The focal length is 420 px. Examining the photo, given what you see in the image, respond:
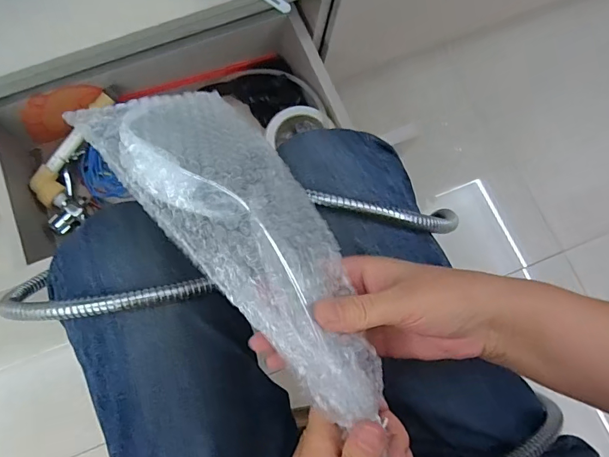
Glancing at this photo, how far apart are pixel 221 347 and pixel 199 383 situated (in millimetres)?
33

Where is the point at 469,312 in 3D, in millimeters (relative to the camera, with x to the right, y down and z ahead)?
(95, 49, 261)

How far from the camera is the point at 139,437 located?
295 millimetres

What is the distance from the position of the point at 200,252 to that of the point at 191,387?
5.07 inches

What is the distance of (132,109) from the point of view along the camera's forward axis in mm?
262

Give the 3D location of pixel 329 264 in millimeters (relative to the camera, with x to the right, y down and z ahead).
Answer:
(14, 22, 262)

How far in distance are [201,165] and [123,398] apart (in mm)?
185

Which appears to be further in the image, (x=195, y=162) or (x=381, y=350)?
(x=381, y=350)

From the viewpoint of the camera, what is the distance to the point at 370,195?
1.153 feet

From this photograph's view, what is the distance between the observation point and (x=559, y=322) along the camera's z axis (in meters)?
0.269

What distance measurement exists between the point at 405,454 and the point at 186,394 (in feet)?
0.504

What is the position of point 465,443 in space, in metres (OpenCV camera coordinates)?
(0.120, 0.163, 0.339)

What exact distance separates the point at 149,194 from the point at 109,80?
49.0cm

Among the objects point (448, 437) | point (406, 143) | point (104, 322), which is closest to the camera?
point (104, 322)

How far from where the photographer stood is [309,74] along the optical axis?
667mm

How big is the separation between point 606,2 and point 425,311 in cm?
91.5

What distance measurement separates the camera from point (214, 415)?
0.315m

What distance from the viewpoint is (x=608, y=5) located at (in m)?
0.867

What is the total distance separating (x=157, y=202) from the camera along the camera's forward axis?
243 millimetres

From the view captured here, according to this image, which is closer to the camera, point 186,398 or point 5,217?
point 186,398

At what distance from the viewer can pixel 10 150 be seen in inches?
23.84

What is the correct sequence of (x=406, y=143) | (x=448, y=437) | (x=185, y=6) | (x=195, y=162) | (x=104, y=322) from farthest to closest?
1. (x=406, y=143)
2. (x=185, y=6)
3. (x=448, y=437)
4. (x=104, y=322)
5. (x=195, y=162)

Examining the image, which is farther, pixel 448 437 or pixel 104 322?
pixel 448 437
